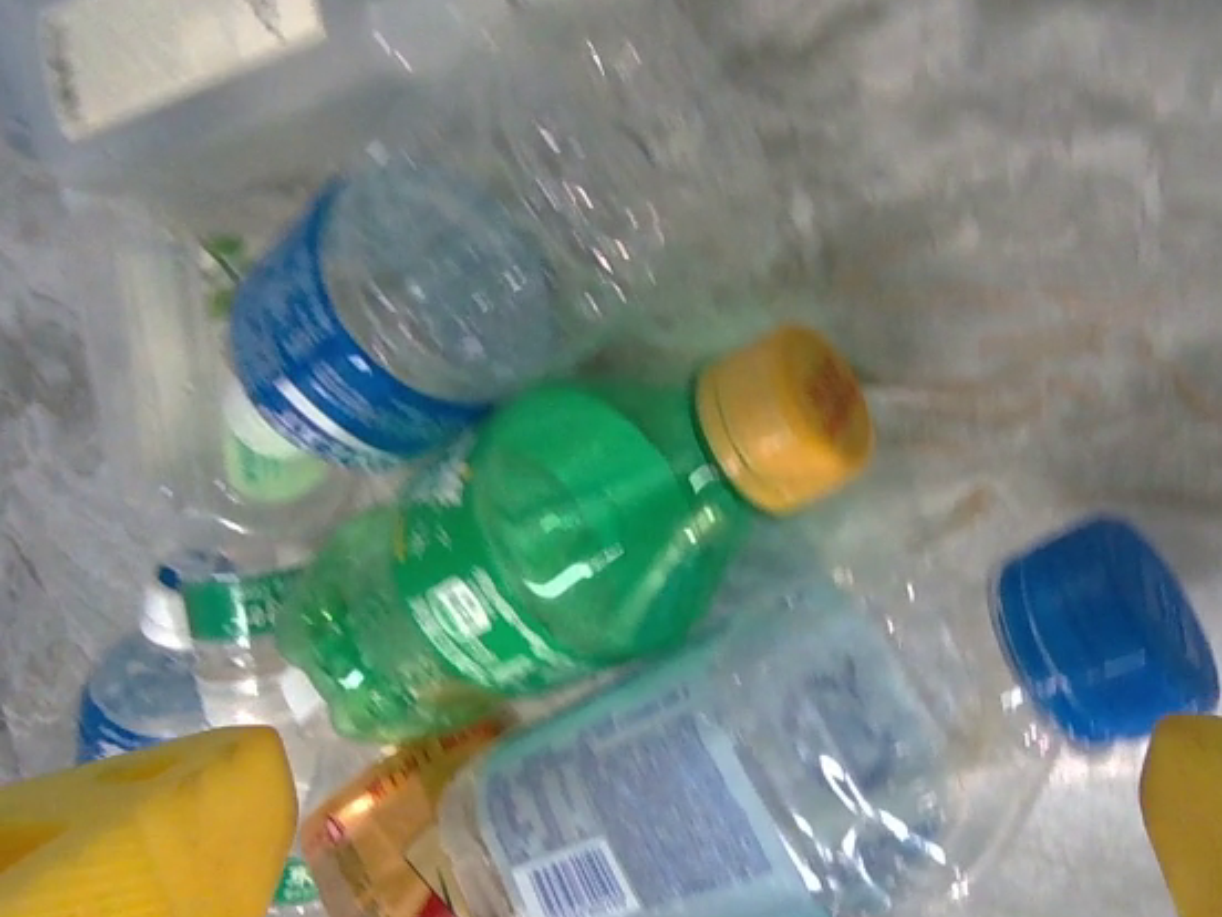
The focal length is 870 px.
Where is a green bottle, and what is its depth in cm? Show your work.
Location: (558, 552)
Edge pixels: (525, 394), (622, 660)
Span in the image = sqrt((622 - 525)^2 + (660 - 394)^2) = 283 px
Physical span ≈ 5.5 cm
Depth = focal length * physical span / span in the image = 870 * 5.5 / 283 = 16.9 cm
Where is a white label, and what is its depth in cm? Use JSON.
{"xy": [209, 5], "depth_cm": 18.9}
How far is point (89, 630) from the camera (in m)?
0.440
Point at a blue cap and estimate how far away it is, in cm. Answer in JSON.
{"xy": [1103, 641], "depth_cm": 11.9}
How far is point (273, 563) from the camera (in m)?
0.261
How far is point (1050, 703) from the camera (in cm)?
12.2
